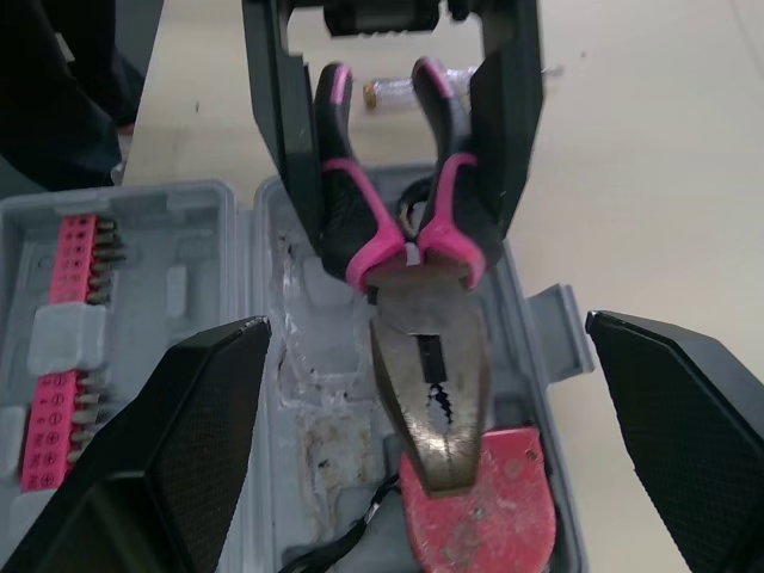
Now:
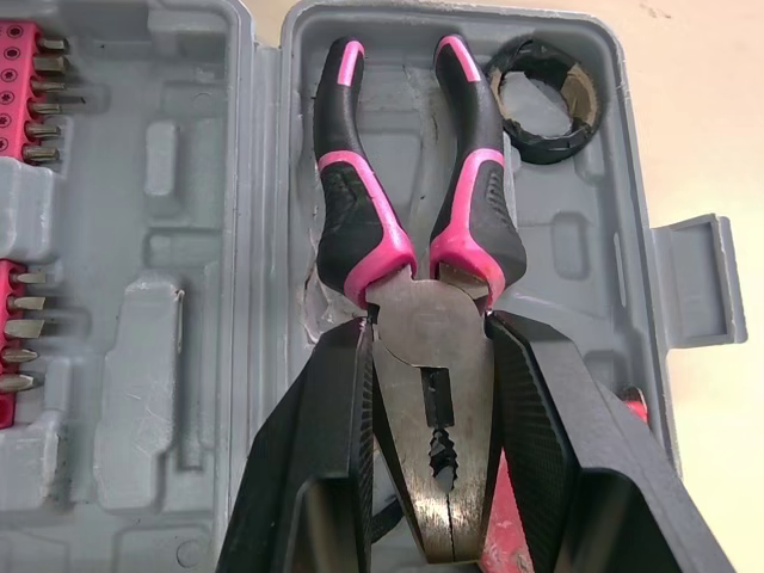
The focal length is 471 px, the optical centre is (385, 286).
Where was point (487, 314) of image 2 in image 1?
on the gripper
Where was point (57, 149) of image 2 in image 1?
[108, 293]
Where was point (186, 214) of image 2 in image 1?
[195, 327]
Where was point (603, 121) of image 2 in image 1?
hidden
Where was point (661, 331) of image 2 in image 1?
[541, 373]
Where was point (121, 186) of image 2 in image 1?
[150, 313]
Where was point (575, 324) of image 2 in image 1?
hidden
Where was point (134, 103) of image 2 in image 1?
[158, 256]
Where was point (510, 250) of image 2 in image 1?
moved
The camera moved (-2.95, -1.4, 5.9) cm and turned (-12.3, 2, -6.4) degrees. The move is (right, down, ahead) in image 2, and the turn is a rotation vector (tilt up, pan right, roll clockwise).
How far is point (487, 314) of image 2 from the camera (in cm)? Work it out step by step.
Same point in image 1: it moves with the camera, so can't triangulate
Estimated depth ≈ 9.8 cm
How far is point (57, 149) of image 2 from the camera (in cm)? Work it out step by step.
Same point in image 1: (108, 293)
Lens distortion: small
Without the rotation = (108, 293) rotated by (12.3, -2, 6.4) degrees = (84, 156)
Shift in x = 84 - 57 = 27 px
Pixels from centre = 84 - 385 = -301 px
Depth = (focal length * move right - pixels from centre * move ahead) / shift = (471 * (-2.95) - (-301) * 5.9) / 27 = (-1389.45 - (-1775.9)) / 27 = 386.45 / 27 = 14.3 cm
